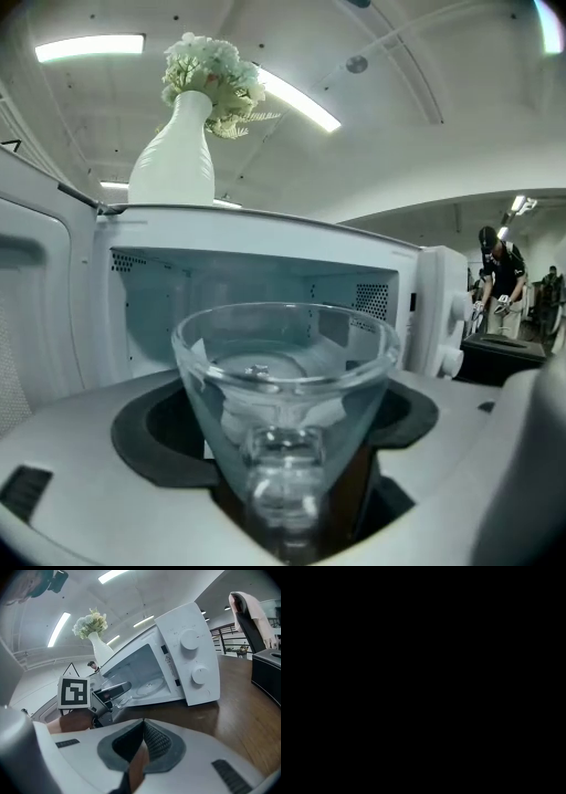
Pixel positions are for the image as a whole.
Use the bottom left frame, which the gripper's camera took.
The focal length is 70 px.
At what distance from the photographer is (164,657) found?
0.620 feet

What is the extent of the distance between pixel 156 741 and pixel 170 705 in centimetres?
20.4

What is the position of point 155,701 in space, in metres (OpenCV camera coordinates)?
(0.059, 0.077, 0.277)

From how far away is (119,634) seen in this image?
4.464m

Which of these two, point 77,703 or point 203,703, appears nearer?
point 77,703

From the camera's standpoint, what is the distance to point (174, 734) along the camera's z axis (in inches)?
2.33

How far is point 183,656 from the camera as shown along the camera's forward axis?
13.7 cm

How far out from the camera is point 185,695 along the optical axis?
0.178 metres

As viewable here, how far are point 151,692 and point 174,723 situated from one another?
158mm

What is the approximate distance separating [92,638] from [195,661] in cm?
46.8

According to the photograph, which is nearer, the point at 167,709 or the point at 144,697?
the point at 167,709

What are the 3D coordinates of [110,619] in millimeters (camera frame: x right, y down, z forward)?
(-1650, -3334, 3069)

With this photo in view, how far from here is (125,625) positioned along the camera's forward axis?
401.3cm

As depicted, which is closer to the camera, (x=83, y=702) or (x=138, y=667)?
(x=83, y=702)

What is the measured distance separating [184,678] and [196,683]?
0.033m

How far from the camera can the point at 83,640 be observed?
328.5 cm

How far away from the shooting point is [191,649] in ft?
0.370
